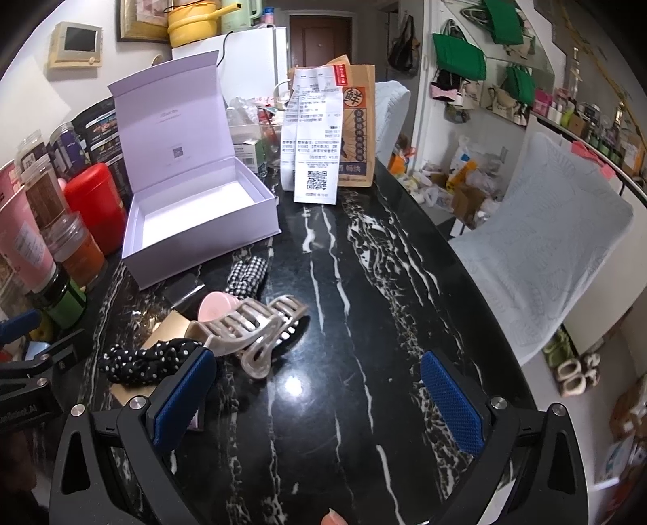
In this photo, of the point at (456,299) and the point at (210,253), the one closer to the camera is the point at (456,299).
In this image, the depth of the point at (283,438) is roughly 17.5 centimetres.
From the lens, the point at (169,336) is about 18.0 centimetres away.
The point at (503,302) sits 58.3 centimetres from the camera.
